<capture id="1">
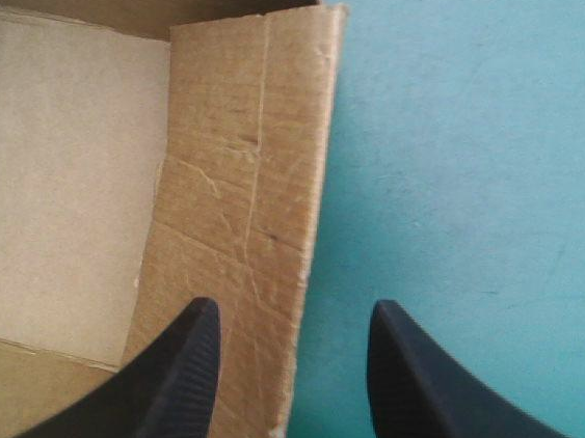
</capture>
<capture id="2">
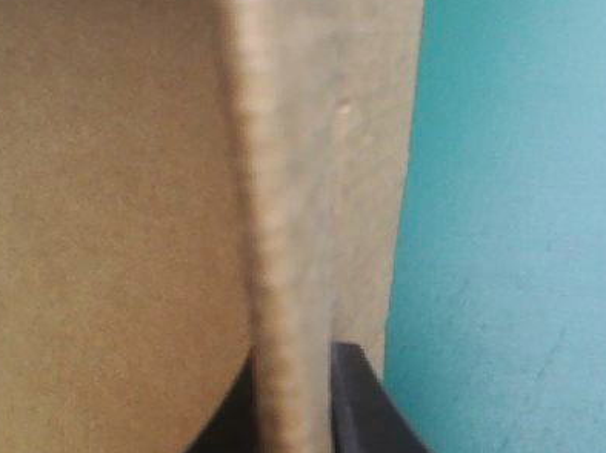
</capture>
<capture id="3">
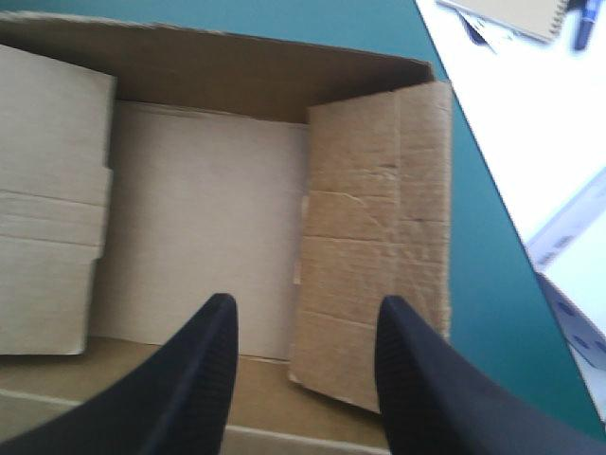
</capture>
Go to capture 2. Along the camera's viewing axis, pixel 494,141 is 37.9 cm out.
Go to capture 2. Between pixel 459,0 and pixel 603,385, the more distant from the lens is pixel 459,0.
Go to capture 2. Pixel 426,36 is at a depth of 40.7 cm.
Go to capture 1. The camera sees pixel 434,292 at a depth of 25.8 cm.
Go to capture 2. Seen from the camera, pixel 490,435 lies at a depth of 33.4 cm.
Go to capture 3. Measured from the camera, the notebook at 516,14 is 42.9 cm away.
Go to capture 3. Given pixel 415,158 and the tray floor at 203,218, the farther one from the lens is the tray floor at 203,218.
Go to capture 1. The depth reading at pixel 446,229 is 25.6 cm.
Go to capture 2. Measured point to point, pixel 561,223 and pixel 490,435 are 10.4 cm apart.
